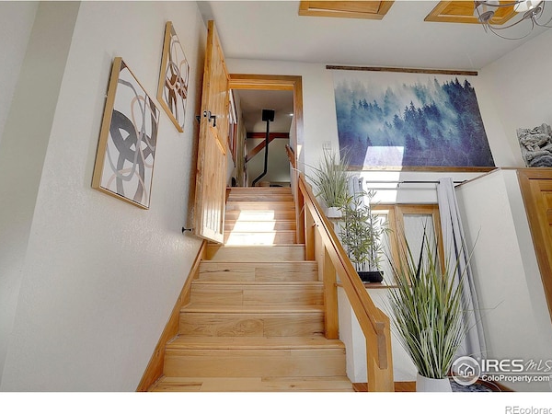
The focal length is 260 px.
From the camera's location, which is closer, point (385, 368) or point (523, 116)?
point (385, 368)

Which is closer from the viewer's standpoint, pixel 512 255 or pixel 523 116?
pixel 512 255

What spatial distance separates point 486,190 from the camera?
2348mm

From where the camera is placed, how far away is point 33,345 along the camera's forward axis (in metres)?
0.75

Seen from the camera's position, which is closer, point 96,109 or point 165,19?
point 96,109

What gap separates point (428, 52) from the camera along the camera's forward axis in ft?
10.3

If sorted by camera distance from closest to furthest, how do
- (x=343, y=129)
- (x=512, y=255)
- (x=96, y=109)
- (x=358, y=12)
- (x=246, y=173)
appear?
1. (x=96, y=109)
2. (x=512, y=255)
3. (x=358, y=12)
4. (x=343, y=129)
5. (x=246, y=173)

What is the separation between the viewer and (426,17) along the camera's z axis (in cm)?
266

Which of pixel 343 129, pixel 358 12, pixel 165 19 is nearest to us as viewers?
pixel 165 19

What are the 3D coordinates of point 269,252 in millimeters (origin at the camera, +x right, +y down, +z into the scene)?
(-75, 460, 2663)

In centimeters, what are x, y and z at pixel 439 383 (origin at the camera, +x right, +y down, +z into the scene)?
(52, 57, 86)

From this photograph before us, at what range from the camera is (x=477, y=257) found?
2.40m

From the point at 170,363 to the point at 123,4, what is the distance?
195cm

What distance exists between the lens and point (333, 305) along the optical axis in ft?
6.15

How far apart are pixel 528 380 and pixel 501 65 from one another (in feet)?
10.8

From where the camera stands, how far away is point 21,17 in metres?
0.84

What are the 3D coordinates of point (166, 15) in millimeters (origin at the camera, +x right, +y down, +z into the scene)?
(-721, -1252, 1704)

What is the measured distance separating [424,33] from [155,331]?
12.1ft

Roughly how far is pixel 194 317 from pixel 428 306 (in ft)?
5.06

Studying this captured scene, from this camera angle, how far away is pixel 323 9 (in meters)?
2.53

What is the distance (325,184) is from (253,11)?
5.90 ft

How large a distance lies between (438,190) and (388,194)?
0.47 metres

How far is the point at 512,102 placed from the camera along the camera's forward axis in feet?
10.1
